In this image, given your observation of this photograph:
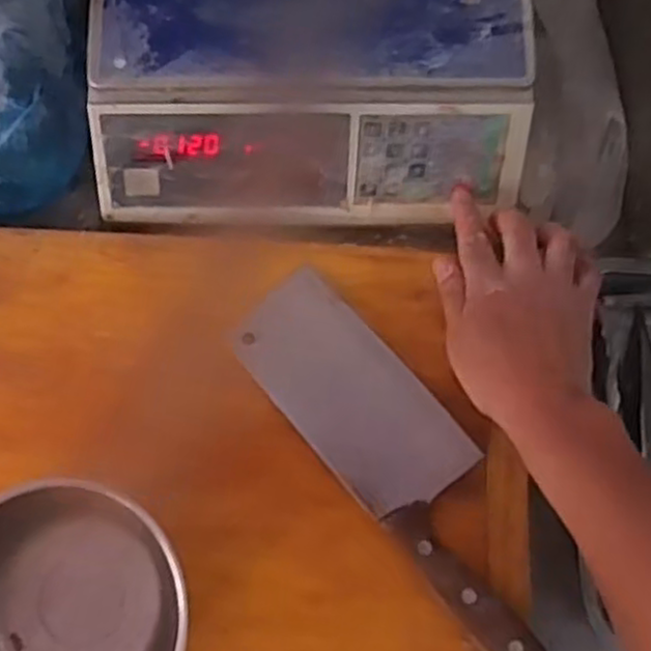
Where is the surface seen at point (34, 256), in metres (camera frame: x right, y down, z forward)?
(-0.227, -0.053, 0.572)

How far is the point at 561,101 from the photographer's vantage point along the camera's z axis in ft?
2.03

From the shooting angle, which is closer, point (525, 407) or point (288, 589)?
point (525, 407)

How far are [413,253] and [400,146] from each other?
83 millimetres

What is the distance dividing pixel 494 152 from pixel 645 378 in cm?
21.4

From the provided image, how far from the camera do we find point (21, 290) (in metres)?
0.57

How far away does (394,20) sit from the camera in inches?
21.05

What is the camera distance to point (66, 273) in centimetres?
57.2

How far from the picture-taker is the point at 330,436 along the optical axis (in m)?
0.57

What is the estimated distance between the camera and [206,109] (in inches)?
21.50

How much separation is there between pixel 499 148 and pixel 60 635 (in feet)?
1.57

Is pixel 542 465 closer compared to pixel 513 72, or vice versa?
pixel 542 465

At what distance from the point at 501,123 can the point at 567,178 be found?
90 mm

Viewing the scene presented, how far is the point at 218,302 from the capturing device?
1.847ft

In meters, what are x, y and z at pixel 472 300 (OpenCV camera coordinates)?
(0.104, -0.019, 0.546)

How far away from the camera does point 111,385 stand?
0.56 m

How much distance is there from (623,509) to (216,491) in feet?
0.88

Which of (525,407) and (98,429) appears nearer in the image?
(525,407)

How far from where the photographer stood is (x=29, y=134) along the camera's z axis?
0.54 metres

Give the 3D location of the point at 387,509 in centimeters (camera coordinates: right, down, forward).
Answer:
(4.3, 13.0, 55.7)

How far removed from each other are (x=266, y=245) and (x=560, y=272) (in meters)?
0.21
